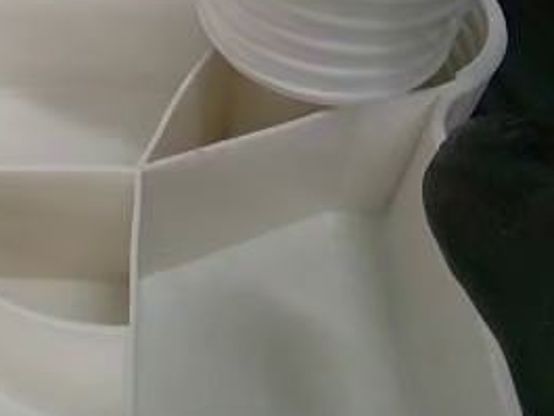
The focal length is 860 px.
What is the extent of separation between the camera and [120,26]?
0.604 ft

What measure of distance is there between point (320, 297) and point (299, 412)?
24 millimetres

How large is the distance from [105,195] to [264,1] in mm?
46

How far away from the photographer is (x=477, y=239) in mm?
96

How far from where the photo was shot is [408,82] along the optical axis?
0.521ft

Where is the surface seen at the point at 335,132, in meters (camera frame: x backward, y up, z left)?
(-0.167, 0.015, -0.011)

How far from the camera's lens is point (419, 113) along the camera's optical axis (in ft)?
0.547

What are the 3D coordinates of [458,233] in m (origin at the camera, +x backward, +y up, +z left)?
(-0.099, -0.002, -0.020)

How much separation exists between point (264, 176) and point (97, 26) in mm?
52

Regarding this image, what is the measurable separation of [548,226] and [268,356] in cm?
9.4

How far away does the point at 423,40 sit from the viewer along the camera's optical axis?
15.1 centimetres

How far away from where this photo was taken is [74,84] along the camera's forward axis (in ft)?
0.647

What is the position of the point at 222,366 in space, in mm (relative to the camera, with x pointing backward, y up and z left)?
(-168, -30, 11)

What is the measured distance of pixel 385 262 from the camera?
0.180m

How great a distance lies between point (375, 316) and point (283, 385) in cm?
2.3

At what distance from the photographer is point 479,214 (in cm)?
9.4

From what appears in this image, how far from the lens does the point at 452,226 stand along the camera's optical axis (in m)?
0.100
